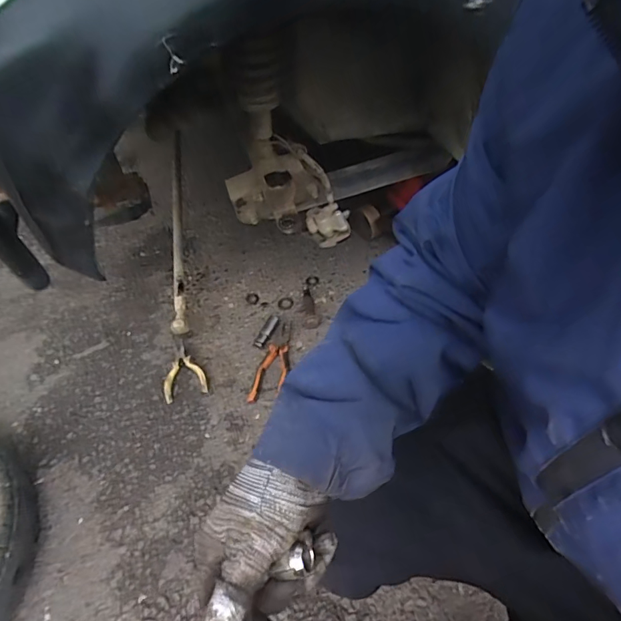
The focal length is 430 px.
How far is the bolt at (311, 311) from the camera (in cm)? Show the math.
Edges: (306, 288), (314, 328)
Actual span across the line of sight ≈ 9.2 cm
Apparent span = √((314 - 306)² + (328 - 288)²) = 41 px
Distance = focal length × actual span / apparent span = 430 × 9.2 / 41 = 96.5 cm
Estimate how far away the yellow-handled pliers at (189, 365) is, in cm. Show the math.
Edges: (180, 339), (168, 404)
Actual span across the line of sight ≈ 13.5 cm
Apparent span = √((180 - 168)² + (404 - 339)²) = 66 px
Distance = focal length × actual span / apparent span = 430 × 13.5 / 66 = 88.0 cm
